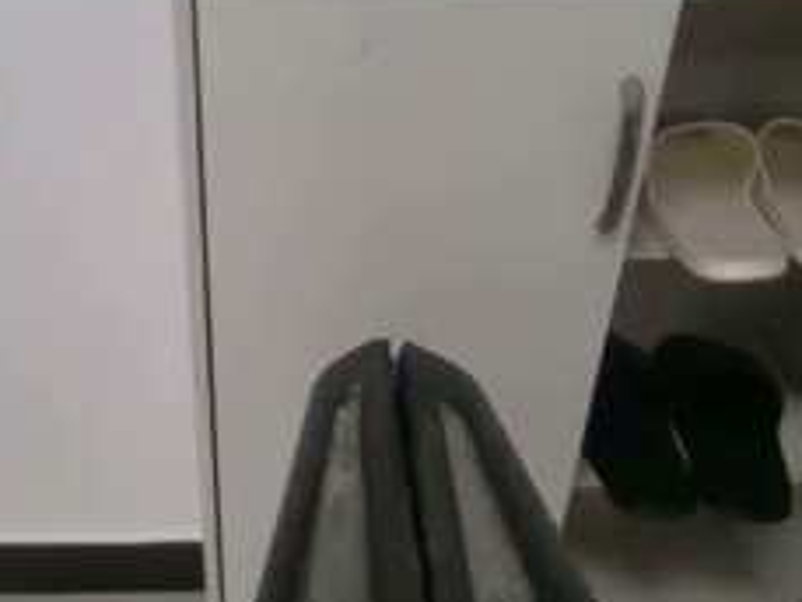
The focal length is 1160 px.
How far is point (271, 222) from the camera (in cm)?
66.7
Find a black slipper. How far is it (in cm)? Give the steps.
Pixel: (730, 400)
Endpoints: (679, 443), (780, 411)
Size in pixels = √((780 − 679)² + (443 − 411)²) = 106 px
Physical size ≈ 8.9 cm
Distance from the camera = focal length × physical size ÷ size in pixels = 1160 × 8.9 ÷ 106 = 97.4 cm
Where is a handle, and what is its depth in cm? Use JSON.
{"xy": [635, 89], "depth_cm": 62.4}
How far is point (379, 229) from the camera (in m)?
0.678
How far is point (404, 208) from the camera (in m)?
0.668
